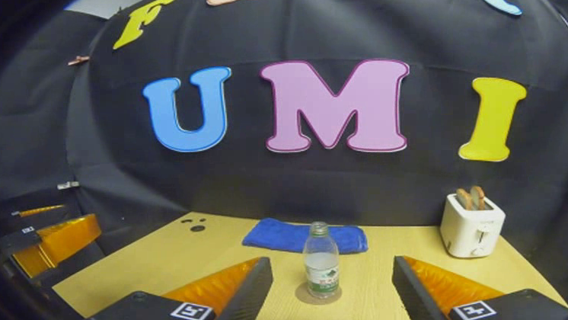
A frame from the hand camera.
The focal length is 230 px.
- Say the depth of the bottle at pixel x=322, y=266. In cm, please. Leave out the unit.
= 29.8
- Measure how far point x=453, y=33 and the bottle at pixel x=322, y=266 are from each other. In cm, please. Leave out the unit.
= 63.5
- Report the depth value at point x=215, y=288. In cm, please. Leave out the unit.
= 9.2
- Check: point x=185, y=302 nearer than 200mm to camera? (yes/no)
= yes
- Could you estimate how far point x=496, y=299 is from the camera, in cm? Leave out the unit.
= 4.1
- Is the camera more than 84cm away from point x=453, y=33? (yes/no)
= no
